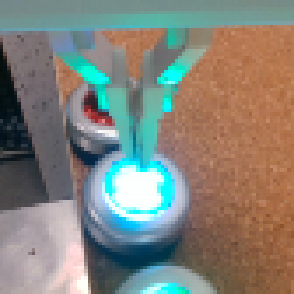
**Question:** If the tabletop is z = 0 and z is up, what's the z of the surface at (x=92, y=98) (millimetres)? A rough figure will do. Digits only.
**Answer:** 39

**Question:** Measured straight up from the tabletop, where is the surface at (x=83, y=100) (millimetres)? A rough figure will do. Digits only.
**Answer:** 41

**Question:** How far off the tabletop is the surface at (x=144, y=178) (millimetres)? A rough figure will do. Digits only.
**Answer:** 43

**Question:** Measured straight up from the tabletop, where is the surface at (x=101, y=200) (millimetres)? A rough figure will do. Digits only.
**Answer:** 38

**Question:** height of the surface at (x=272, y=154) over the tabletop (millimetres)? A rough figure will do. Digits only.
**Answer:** 0

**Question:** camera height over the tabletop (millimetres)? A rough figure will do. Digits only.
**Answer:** 233

